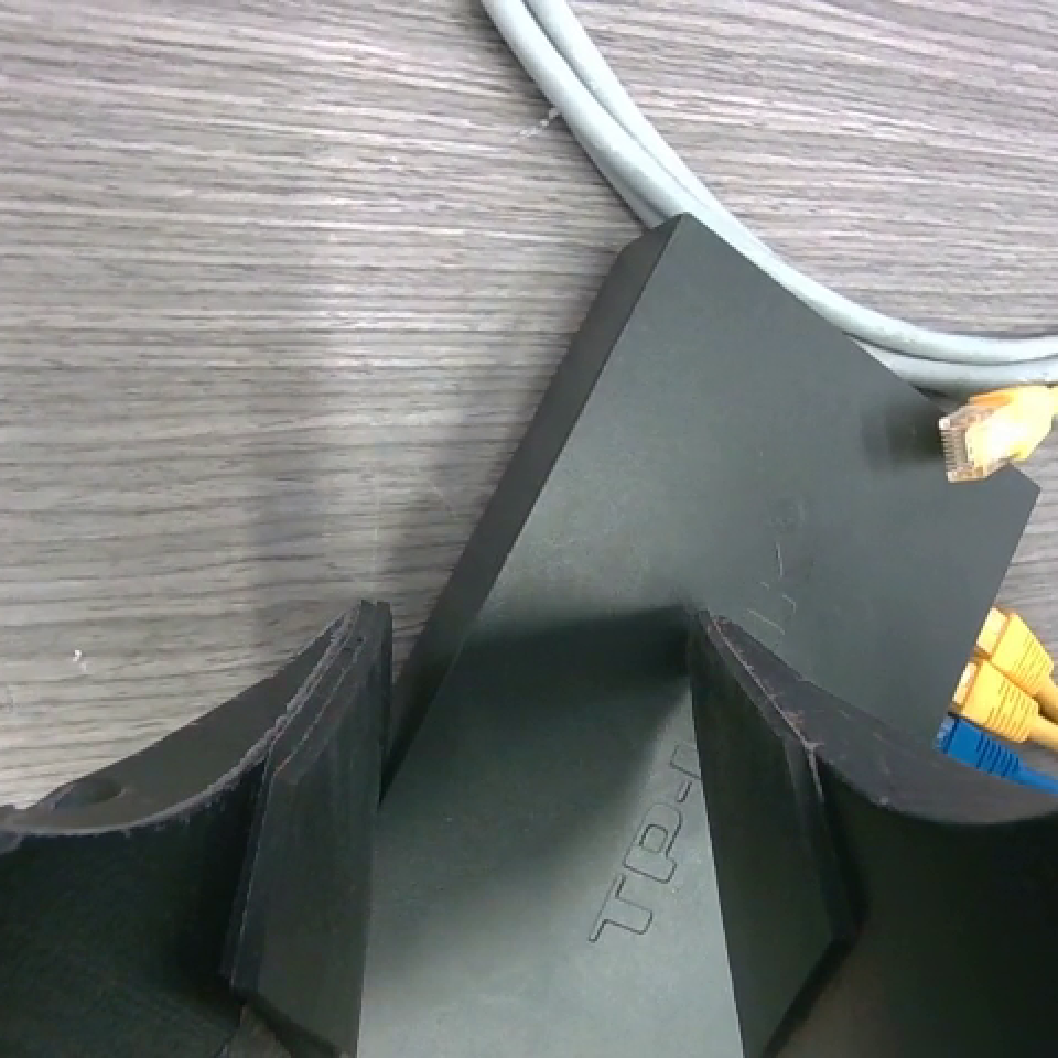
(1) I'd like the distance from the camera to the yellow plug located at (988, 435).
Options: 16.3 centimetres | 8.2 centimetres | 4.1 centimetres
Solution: 16.3 centimetres
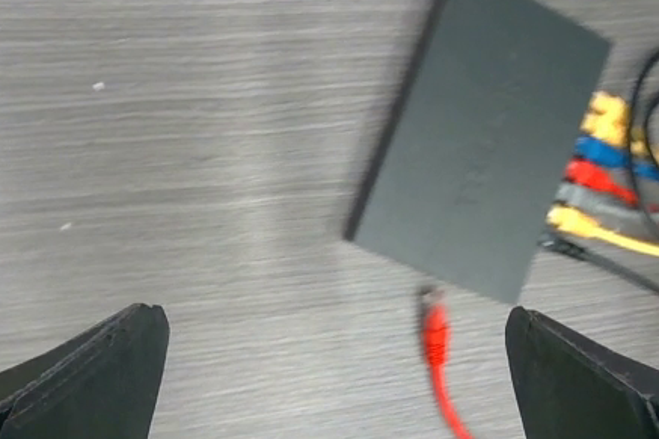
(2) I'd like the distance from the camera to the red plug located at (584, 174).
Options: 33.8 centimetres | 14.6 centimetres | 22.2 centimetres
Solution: 33.8 centimetres
